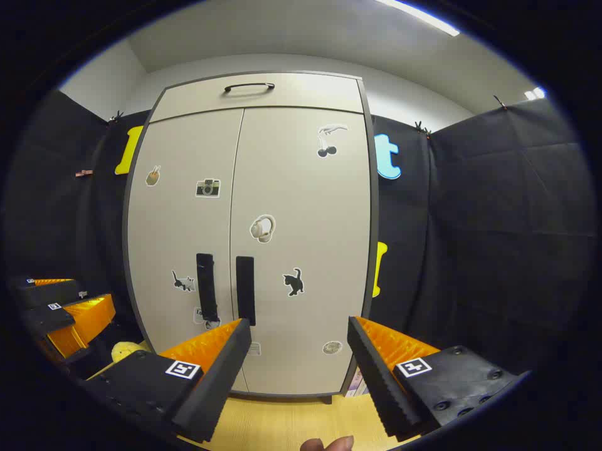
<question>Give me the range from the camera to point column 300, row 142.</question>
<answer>The depth is 13.8 in.</answer>
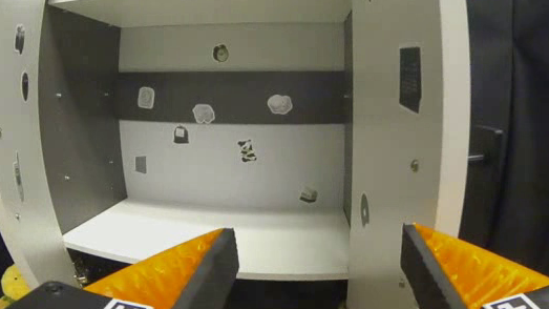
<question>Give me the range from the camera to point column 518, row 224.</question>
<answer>The depth is 18.7 in.</answer>
